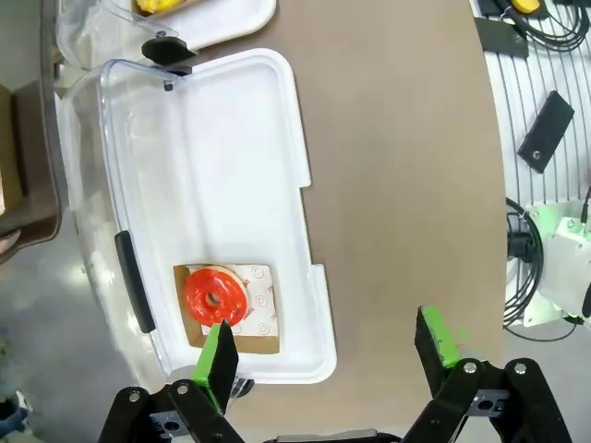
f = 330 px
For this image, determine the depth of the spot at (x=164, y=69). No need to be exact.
0.35 metres
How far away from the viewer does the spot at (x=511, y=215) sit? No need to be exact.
0.50 metres
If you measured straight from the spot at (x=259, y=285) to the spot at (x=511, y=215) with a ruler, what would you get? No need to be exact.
0.44 metres
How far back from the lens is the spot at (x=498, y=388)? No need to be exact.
0.08 metres
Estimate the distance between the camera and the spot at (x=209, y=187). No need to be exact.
0.44 metres
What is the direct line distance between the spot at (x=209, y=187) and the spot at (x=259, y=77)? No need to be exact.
0.16 metres
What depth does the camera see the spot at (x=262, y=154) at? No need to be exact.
0.42 metres
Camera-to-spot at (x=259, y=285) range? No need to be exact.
0.45 metres
